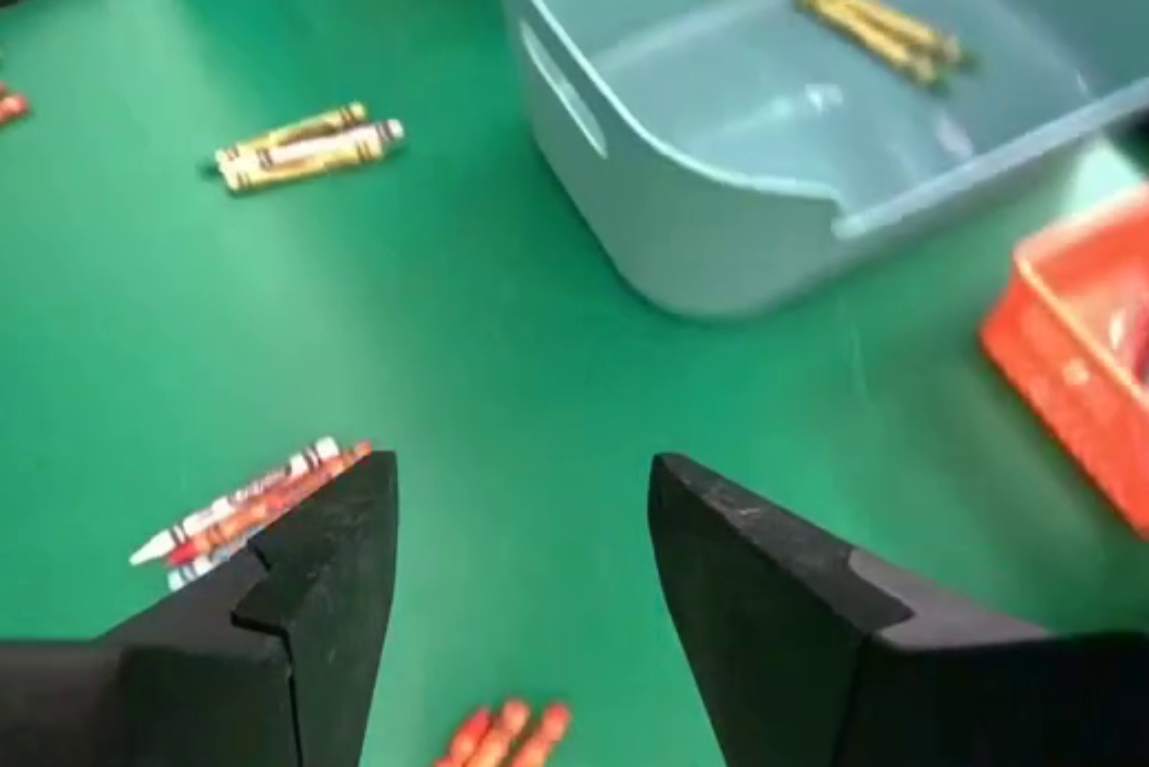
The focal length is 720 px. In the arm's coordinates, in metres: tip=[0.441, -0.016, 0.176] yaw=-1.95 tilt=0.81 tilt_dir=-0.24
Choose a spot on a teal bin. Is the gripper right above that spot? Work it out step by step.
Teal bin: pixel (754, 155)
Spot straight below the gripper: (572, 618)
Offset right in the image ≈ 0.097 m
Offset up in the image ≈ 0.202 m
Image right, in the arm's axes = (cos(yaw), sin(yaw)) = (cos(-1.95), sin(-1.95)) = (-0.370, -0.929)
Image up, in the arm's axes = (-sin(yaw), cos(yaw)) = (0.929, -0.370)
Move = offset right × image right + offset up × image up = 0.097 × (-0.370, -0.929) + 0.202 × (0.929, -0.370) = (0.152, -0.165) m
New position = tip + move = (0.441, -0.016) + (0.152, -0.165) = (0.593, -0.181) m
Length of the move = √(0.152² + (-0.165)²) = 0.224 m
Lined up (within 0.02 m)? 0.224 ≥ 0.02, so no
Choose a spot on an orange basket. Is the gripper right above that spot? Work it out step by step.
Orange basket: pixel (1108, 255)
Spot straight below the gripper: (572, 618)
Offset right in the image ≈ 0.213 m
Offset up in the image ≈ 0.126 m
Image right, in the arm's axes = (cos(yaw), sin(yaw)) = (cos(-1.95), sin(-1.95)) = (-0.370, -0.929)
Image up, in the arm's axes = (-sin(yaw), cos(yaw)) = (0.929, -0.370)
Move = offset right × image right + offset up × image up = 0.213 × (-0.370, -0.929) + 0.126 × (0.929, -0.370) = (0.038, -0.244) m
New position = tip + move = (0.441, -0.016) + (0.038, -0.244) = (0.479, -0.260) m
Length of the move = √(0.038² + (-0.244)²) = 0.247 m
Lined up (within 0.02 m)? 0.247 ≥ 0.02, so no
